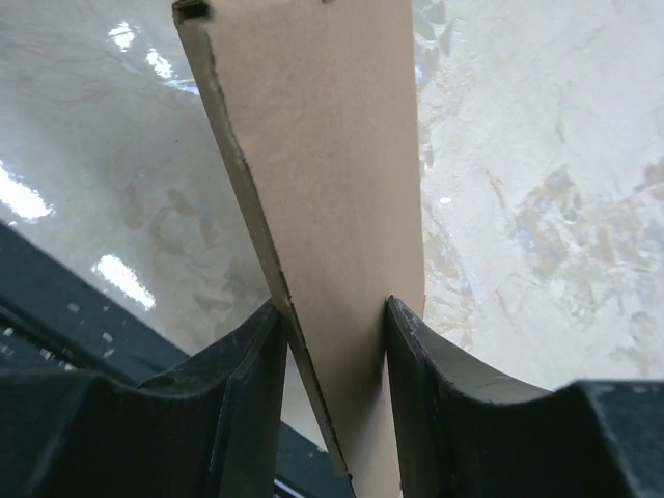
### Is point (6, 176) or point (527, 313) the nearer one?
Point (6, 176)

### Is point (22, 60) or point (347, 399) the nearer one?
Point (347, 399)

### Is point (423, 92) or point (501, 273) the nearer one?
Point (423, 92)

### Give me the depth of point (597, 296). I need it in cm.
Approximately 37.3 cm

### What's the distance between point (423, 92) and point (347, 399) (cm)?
Approximately 23.1 cm

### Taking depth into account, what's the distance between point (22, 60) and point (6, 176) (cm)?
Approximately 5.9 cm

